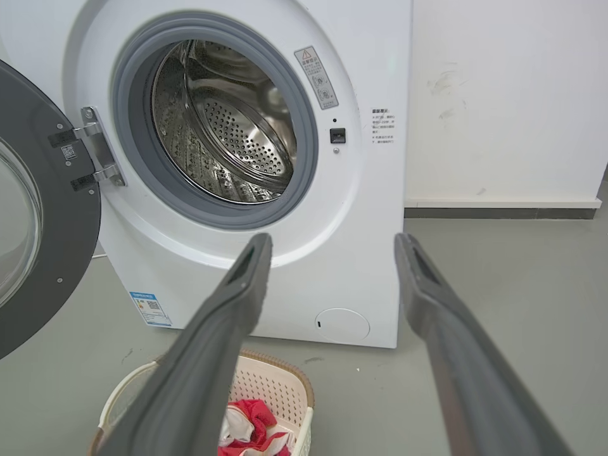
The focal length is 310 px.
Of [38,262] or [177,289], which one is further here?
[177,289]

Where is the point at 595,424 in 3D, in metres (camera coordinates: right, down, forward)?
(0.510, 0.346, 0.495)

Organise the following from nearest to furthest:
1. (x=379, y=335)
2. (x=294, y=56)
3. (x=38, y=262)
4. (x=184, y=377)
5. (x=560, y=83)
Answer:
1. (x=184, y=377)
2. (x=294, y=56)
3. (x=38, y=262)
4. (x=379, y=335)
5. (x=560, y=83)

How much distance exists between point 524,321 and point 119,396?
82.7 centimetres

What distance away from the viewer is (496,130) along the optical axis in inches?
35.42

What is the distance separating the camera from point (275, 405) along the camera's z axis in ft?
1.892

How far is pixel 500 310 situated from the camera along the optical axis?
2.396 feet

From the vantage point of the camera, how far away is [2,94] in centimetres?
42.6

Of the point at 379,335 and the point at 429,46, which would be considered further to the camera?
the point at 429,46

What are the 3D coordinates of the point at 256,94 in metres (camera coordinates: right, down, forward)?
(-0.124, -0.350, 0.828)

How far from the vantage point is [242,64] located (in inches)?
30.78

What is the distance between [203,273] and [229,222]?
138mm

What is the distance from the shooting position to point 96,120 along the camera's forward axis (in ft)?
1.764

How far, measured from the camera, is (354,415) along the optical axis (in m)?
0.585

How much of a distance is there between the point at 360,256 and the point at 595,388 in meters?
0.529

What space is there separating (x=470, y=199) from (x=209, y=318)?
112.7cm

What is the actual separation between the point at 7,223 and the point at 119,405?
0.312 metres

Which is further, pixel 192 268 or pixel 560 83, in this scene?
pixel 560 83

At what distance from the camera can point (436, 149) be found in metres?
0.975

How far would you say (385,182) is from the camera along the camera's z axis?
0.453 m

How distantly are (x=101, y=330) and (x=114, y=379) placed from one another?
19.1 centimetres

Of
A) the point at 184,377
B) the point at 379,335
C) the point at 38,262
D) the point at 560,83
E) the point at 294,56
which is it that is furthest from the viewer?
the point at 560,83

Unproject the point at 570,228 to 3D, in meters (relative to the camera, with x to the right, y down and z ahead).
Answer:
(0.864, 0.003, 0.946)
